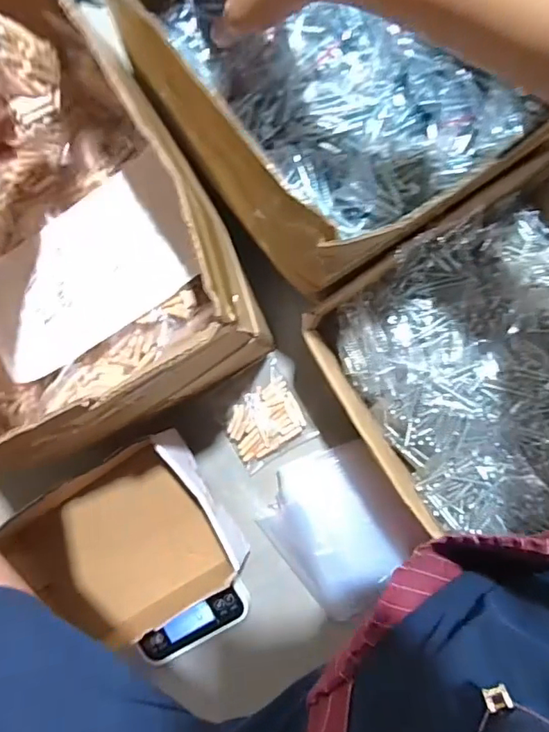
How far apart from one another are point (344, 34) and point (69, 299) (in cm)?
35.8

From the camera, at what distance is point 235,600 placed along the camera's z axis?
55.0 centimetres

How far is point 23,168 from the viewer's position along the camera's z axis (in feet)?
1.69

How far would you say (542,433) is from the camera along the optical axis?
17.13 inches

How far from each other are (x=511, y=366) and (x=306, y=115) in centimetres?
30.3

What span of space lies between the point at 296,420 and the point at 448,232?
23.8 centimetres

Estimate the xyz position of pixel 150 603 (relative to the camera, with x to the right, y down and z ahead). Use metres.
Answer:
(-0.137, 0.265, 0.539)

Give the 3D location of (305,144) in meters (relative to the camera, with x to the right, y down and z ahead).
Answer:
(0.029, -0.207, 0.502)

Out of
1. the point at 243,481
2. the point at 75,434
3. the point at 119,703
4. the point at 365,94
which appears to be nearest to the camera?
the point at 119,703

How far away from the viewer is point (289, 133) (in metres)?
0.50

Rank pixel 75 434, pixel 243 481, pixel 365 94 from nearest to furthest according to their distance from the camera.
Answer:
pixel 75 434 → pixel 365 94 → pixel 243 481

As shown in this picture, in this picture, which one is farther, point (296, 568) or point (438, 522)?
point (296, 568)

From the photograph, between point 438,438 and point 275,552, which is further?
point 275,552

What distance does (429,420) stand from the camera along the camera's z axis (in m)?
0.45

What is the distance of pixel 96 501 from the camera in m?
0.56

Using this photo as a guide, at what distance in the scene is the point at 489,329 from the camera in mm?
453

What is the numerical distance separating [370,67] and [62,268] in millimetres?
351

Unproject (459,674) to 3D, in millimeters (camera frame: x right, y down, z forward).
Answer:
(84, 142, 226)

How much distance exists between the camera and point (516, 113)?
0.42 m

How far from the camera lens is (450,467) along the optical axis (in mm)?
449

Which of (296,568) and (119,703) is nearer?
(119,703)

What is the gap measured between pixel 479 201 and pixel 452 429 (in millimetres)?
193

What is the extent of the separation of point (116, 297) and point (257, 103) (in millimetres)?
228
